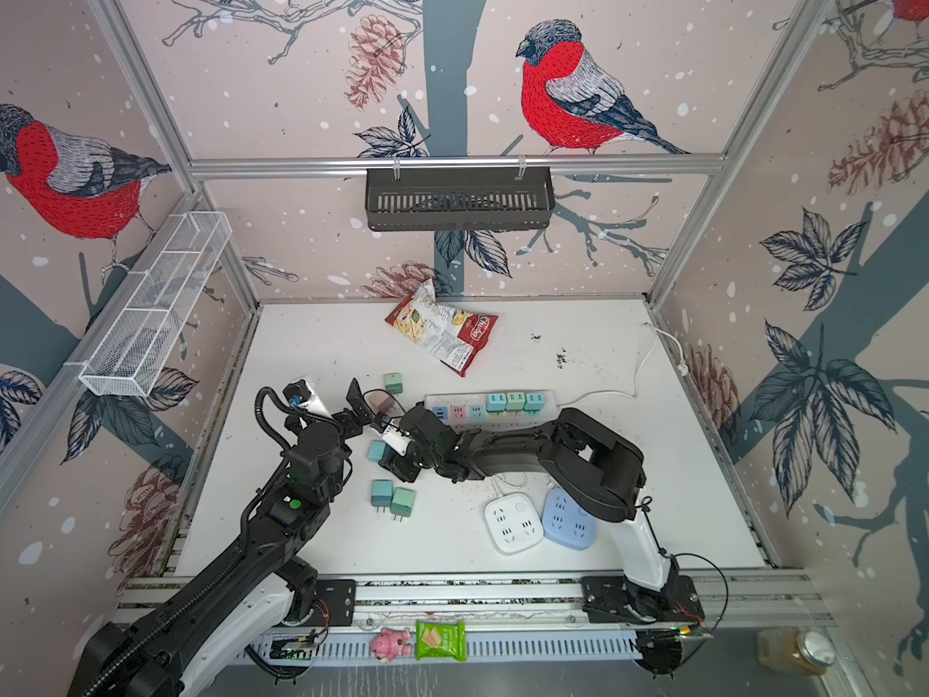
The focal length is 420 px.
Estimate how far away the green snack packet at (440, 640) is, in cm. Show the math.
True span ≈ 9.1 cm
Opposite edges: (413, 638), (467, 641)
Span in pixels = sqrt((467 - 413)^2 + (641 - 638)^2) = 54 px
Distance = focal length * true span / span in pixels = 420 * 9.1 / 54 = 70.8 cm
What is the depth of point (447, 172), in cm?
93.5
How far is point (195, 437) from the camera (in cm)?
100.6
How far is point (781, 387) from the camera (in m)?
0.799
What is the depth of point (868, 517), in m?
0.647
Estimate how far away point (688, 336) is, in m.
1.120
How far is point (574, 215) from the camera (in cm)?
107.6
